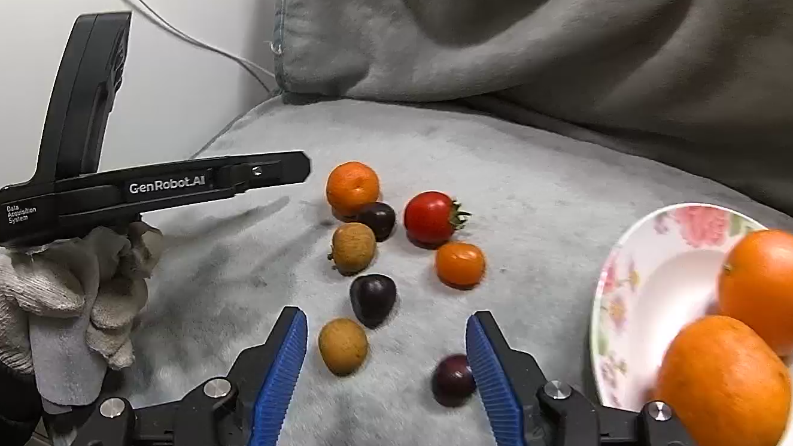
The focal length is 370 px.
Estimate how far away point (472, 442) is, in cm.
14.0
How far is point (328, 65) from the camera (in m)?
0.358
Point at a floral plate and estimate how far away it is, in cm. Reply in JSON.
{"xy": [656, 279], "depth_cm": 15.8}
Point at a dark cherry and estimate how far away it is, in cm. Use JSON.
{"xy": [454, 382], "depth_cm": 14.9}
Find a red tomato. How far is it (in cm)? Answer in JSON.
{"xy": [431, 217], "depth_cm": 21.4}
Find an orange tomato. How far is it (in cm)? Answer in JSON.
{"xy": [461, 263], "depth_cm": 19.3}
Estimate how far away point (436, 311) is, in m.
0.194
